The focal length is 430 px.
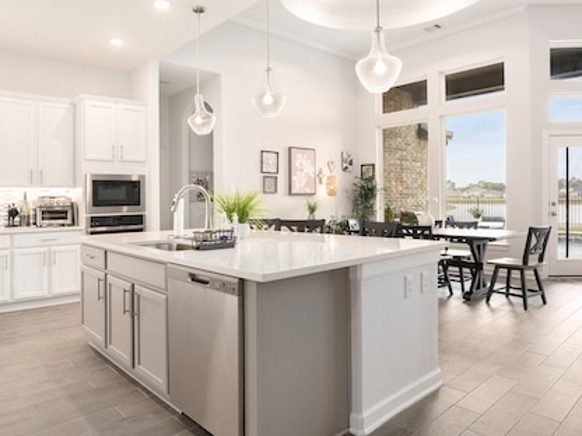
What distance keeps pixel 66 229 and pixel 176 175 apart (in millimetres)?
2927

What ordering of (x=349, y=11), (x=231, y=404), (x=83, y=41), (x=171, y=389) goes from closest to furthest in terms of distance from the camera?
1. (x=231, y=404)
2. (x=171, y=389)
3. (x=83, y=41)
4. (x=349, y=11)

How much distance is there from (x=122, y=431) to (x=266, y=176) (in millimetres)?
4990

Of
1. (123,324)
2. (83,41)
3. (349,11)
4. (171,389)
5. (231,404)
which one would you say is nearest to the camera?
(231,404)

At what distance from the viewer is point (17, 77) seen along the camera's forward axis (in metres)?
4.98

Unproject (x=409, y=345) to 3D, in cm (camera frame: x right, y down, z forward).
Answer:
(68, 75, 260)

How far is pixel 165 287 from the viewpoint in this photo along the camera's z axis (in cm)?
236

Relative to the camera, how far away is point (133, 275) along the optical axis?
8.69 feet

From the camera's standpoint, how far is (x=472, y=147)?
7294 millimetres

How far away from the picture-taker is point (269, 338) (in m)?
1.90

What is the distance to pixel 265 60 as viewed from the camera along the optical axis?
677cm

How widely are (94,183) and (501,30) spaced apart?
6336 millimetres

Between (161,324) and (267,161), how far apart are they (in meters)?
4.70

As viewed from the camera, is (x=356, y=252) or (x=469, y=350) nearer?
(x=356, y=252)

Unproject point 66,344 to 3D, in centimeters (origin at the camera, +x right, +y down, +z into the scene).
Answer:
(-190, 107, 348)

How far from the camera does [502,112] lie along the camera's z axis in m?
6.94

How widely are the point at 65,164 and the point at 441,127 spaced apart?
19.6ft

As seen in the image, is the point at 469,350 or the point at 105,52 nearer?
the point at 469,350

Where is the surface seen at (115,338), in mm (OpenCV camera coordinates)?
(-1236, 847, 2910)

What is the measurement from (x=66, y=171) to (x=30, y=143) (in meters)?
0.51

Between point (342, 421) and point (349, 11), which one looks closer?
point (342, 421)

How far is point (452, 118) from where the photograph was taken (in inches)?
292

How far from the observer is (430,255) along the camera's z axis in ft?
9.14
